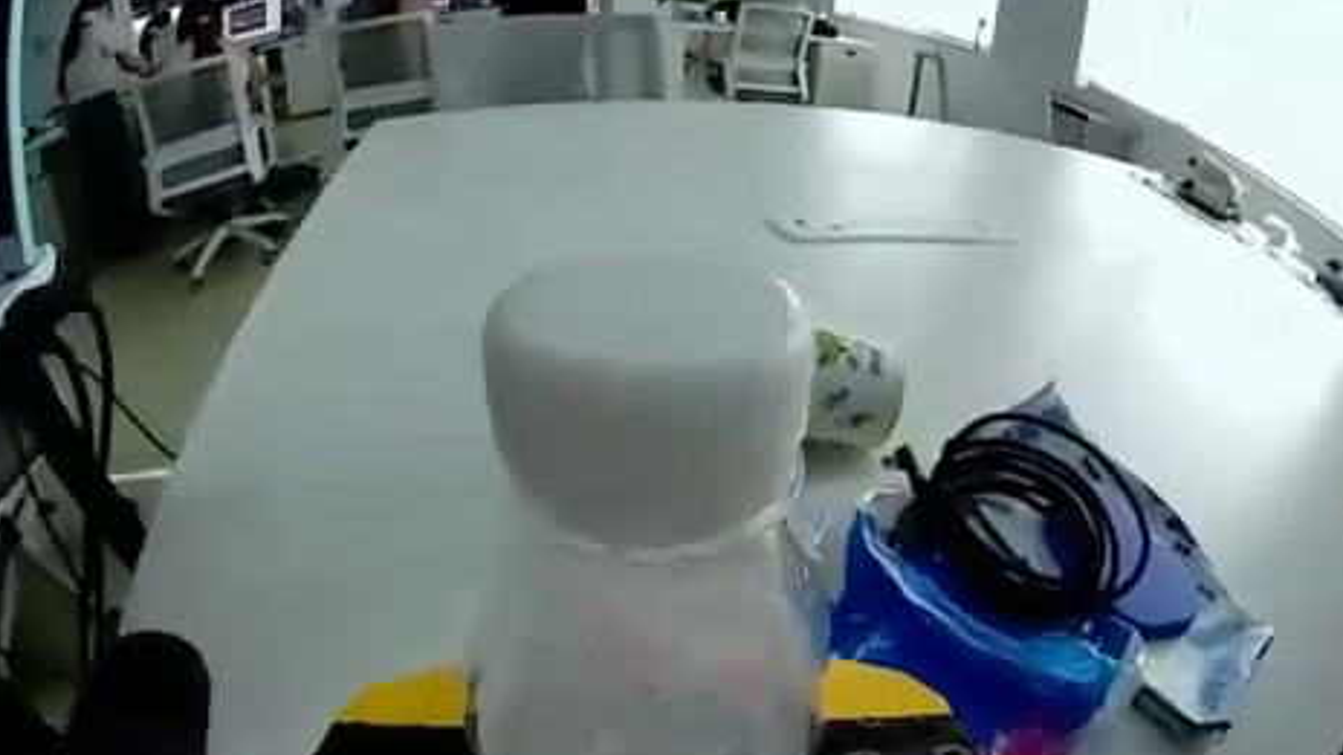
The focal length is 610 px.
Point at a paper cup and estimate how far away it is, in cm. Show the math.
Pixel: (861, 383)
Edges: (853, 447), (861, 340)
Size in pixels = sqrt((861 - 853)^2 + (447 - 340)^2) = 107 px
Real size ≈ 5.1 cm
Depth = focal length * real size / size in pixels = 610 * 5.1 / 107 = 29.1 cm
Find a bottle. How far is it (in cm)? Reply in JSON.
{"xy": [646, 643], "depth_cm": 6.6}
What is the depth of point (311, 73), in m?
3.785
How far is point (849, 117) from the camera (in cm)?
99.2
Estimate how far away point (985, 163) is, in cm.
84.8
